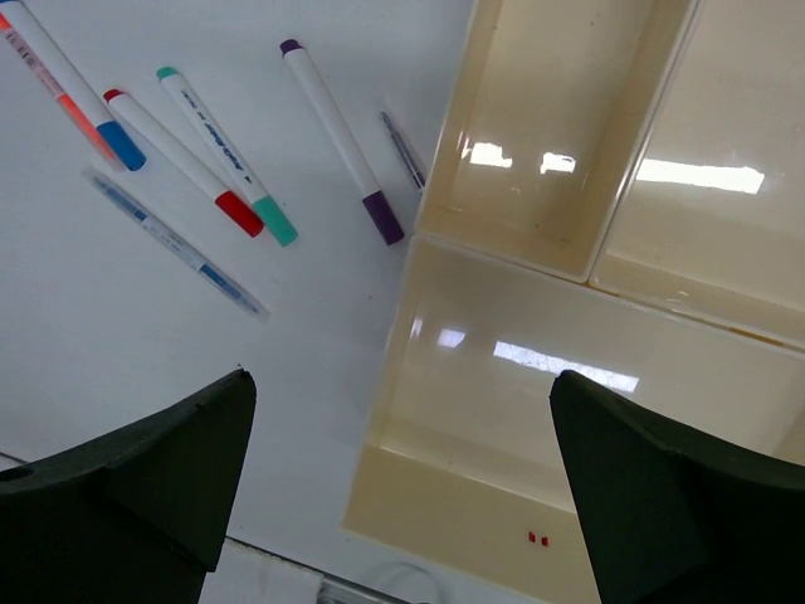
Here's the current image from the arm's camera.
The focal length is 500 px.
- Suppose two grippers wait at opposite side edges of the image. Which one, left or right, has the longer reach to the teal cap @ [267, 208]?
- right
- From which side should air be blown at the teal cap @ [267, 208] to move it toward the photo's middle, right or left?
- left
